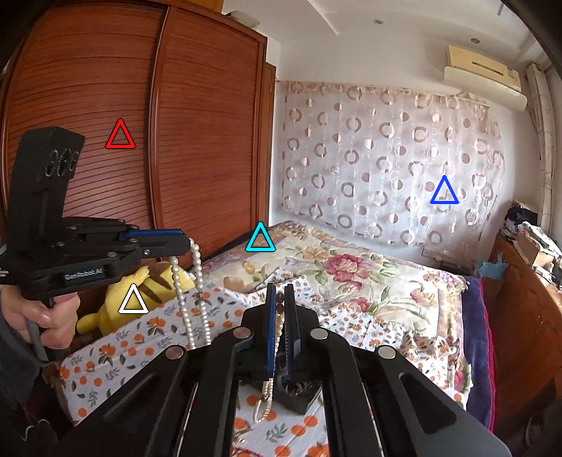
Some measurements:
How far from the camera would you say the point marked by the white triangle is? 20.8 inches
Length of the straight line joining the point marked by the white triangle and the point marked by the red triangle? 25.1 inches
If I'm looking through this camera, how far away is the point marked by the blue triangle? 58.0 inches
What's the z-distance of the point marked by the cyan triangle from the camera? 53.7 inches
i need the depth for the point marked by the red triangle 24.4 inches
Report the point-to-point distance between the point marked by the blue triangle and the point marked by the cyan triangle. 64.4 inches
